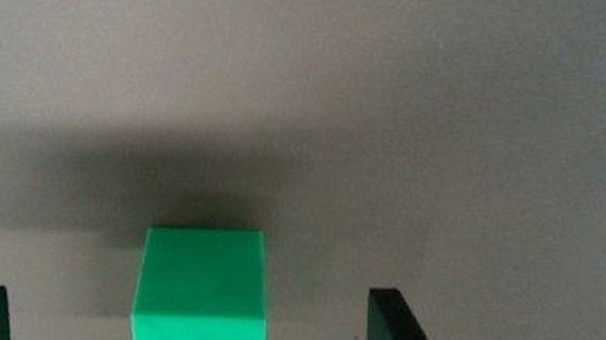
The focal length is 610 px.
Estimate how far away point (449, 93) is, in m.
0.15
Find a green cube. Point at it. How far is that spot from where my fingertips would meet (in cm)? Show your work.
Where the fingertips would meet: at (190, 327), depth ≈ 16.4 cm
Green cube: at (200, 293), depth ≈ 15.4 cm
Ahead = object depth − fingertip depth = 15.4 − 16.4 = -1.0 cm
Right of the fingertips ≈ 0.3 cm
Down from the fingertips ≈ -1.2 cm
Distance = √(ahead² + right² + down²) = √((-1.0)² + 0.3² + (-1.2)²) = 1.6 cm
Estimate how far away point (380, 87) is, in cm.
15.5
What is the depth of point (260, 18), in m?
0.15
